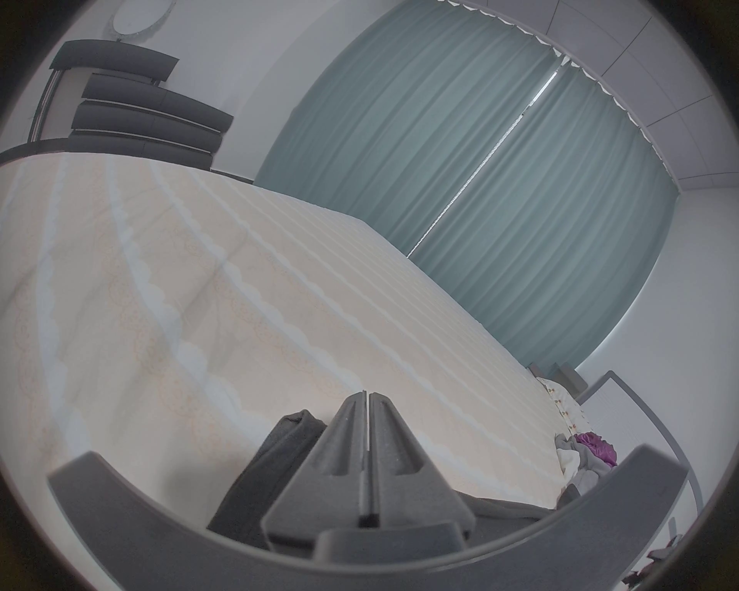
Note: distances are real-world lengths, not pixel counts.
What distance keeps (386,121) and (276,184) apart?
1089 mm

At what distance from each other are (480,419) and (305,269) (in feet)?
1.042

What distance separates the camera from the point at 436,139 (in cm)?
112.6

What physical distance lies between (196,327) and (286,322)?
72 millimetres

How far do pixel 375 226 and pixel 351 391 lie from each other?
4.488 ft

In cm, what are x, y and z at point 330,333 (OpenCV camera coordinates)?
(-3.7, 3.7, 18.8)

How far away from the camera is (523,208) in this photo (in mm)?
1062

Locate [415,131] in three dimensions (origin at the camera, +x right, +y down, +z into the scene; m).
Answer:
(0.328, -1.166, 1.152)

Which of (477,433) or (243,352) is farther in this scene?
(477,433)

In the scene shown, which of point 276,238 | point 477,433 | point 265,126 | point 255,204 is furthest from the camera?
point 265,126

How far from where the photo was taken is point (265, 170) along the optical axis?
1.588 metres

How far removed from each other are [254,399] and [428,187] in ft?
4.784

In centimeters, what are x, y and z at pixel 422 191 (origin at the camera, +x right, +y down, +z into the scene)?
(35.9, -70.7, 124.6)

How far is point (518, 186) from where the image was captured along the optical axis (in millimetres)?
1037

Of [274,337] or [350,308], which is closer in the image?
[274,337]

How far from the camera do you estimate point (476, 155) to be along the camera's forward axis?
42.19 inches

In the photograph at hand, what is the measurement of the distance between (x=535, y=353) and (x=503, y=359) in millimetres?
967

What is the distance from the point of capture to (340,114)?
1.266 meters

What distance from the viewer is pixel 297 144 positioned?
1.435 m

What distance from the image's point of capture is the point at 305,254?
28.8cm

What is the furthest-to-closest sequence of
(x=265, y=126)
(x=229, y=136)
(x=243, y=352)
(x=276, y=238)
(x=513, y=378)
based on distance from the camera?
1. (x=265, y=126)
2. (x=229, y=136)
3. (x=513, y=378)
4. (x=276, y=238)
5. (x=243, y=352)

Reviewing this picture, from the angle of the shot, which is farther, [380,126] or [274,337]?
[380,126]

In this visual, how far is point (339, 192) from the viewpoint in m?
1.418
